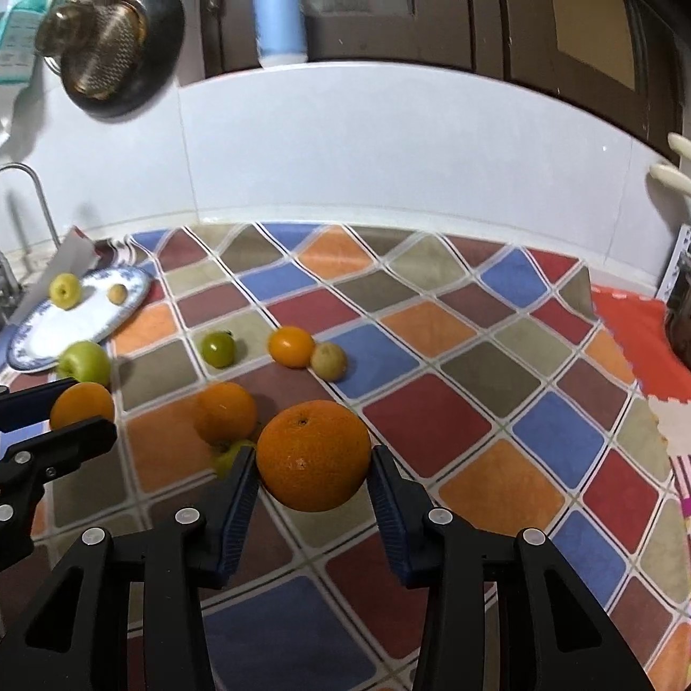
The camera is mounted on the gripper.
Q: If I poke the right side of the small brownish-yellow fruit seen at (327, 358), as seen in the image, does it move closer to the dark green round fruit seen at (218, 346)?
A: yes
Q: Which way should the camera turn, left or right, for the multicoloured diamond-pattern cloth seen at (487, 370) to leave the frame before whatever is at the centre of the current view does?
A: left
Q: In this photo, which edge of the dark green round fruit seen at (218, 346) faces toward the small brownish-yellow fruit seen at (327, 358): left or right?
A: right
